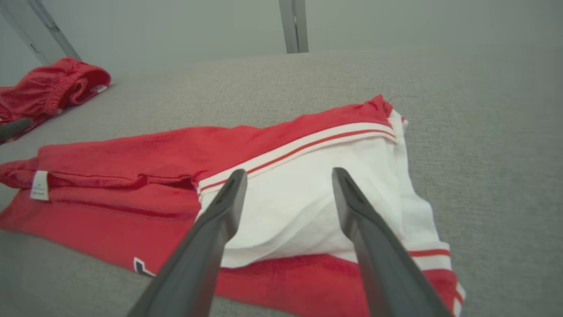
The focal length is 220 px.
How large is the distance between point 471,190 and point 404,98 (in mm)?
124

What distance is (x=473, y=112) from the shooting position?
0.686 ft

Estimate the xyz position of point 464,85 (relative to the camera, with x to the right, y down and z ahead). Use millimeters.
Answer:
(210, -83, 243)

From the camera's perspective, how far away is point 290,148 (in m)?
0.183

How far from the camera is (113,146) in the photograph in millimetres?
230

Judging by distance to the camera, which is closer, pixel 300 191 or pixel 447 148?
pixel 300 191

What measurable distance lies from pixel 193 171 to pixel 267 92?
15.9 cm

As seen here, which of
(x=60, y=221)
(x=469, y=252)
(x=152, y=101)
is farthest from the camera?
(x=152, y=101)

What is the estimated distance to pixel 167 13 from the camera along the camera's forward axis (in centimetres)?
73.4

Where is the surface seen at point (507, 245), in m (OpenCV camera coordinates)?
(0.140, 0.055, 0.128)

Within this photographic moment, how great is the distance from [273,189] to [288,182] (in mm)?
13

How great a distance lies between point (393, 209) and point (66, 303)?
267mm

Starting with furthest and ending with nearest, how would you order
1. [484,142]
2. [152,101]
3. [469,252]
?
[152,101] → [484,142] → [469,252]

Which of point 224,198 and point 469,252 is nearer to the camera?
point 224,198

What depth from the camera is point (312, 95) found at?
0.272 m

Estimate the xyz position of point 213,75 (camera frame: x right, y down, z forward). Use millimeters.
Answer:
(-122, -147, 387)

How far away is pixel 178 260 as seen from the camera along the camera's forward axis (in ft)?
0.202

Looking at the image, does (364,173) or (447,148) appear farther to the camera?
(447,148)

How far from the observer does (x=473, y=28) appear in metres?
0.558

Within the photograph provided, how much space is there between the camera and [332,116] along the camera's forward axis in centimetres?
19.1

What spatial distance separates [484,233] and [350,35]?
0.672 metres

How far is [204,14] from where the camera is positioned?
2.325 feet

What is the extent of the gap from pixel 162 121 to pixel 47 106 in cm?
29.4
